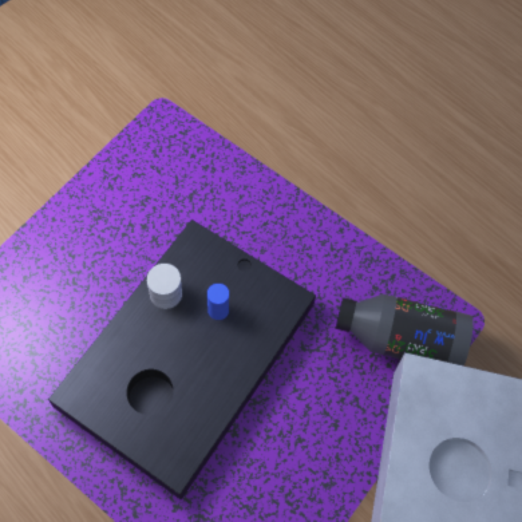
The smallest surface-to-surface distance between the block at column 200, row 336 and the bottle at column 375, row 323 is 0.024 m.
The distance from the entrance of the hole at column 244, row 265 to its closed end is 0.004 m.
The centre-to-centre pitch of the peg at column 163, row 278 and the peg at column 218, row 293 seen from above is 0.052 m.
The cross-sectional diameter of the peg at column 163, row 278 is 0.031 m.
